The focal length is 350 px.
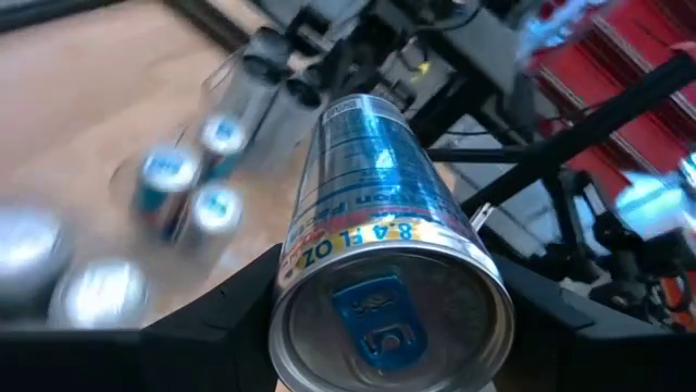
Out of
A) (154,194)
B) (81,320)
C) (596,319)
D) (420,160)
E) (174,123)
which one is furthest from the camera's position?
(174,123)

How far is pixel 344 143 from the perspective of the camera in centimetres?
10.7

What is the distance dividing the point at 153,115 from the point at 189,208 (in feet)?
0.820

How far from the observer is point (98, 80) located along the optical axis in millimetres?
480

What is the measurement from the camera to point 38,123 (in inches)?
16.11

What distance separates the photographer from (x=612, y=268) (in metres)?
0.768

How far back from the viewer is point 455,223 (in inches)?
2.98

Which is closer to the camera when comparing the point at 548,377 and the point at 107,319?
the point at 548,377

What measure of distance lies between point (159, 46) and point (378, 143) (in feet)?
2.010

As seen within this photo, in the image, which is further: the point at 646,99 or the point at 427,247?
the point at 646,99

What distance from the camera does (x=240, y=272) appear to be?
0.270ft

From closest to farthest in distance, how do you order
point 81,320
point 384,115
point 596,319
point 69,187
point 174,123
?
point 596,319 → point 384,115 → point 81,320 → point 69,187 → point 174,123

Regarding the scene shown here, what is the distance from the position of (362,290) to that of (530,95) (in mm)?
1538

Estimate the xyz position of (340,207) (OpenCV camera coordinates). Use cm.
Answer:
(-0.2, 0.2, 7.7)

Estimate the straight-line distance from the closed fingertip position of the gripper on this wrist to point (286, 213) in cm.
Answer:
44.5

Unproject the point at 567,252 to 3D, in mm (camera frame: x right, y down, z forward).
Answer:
(496, 122, 801)

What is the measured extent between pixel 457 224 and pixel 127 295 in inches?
10.90

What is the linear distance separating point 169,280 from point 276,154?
0.748ft

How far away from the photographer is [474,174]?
811mm

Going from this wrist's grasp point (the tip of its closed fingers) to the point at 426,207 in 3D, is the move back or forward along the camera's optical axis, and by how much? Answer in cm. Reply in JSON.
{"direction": "back", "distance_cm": 3.3}

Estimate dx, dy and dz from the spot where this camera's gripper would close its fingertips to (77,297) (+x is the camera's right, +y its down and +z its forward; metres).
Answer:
(-0.204, 0.051, 0.137)

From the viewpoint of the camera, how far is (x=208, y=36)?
2.130 feet

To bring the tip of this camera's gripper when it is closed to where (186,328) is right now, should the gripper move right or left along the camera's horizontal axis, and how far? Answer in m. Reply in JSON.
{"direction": "left", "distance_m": 0.037}

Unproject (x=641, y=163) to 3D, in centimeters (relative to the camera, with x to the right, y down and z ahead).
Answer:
(218.9, -26.5, 262.6)

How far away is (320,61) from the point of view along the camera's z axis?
1.523ft

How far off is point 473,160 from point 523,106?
0.724 m

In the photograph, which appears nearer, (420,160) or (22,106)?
(420,160)
